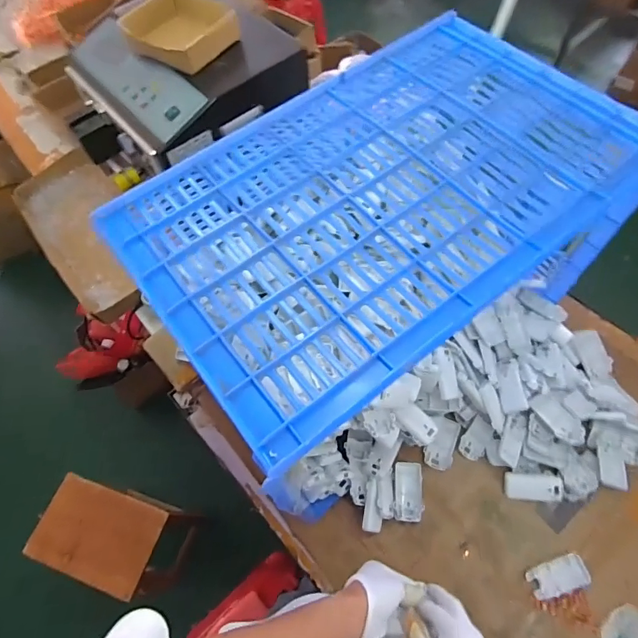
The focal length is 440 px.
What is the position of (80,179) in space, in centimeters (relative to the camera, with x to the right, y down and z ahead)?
(-62.1, -36.3, 115.2)

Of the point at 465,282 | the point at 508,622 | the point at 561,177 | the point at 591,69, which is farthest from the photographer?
the point at 591,69

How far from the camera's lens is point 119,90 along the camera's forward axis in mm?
920

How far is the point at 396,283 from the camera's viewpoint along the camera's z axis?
0.491 m

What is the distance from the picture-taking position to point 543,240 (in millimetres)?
490

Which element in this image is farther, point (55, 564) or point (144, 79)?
point (55, 564)

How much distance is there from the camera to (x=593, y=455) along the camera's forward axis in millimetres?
756

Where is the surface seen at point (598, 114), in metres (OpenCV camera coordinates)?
(0.369, -0.269, 0.583)

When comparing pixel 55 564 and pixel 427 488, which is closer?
pixel 427 488

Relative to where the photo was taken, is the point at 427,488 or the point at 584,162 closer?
the point at 584,162

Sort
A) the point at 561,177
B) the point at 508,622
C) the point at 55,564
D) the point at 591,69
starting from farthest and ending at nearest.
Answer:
the point at 591,69, the point at 55,564, the point at 508,622, the point at 561,177

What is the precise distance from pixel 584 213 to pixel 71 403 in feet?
6.885

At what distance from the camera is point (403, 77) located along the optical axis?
656mm

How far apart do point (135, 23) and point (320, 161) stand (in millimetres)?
649

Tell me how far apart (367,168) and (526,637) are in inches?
28.48

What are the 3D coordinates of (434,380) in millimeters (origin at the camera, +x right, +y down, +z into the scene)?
(201, 107, 767)

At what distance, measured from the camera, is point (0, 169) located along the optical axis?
168.8 centimetres

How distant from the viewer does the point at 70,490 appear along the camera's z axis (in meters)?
1.096

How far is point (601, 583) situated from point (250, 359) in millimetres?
658

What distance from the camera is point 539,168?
21.34 inches

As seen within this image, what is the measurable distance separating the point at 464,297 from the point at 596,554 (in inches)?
20.96

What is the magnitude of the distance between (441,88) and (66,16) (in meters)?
1.267

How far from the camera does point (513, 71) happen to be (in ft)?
2.091
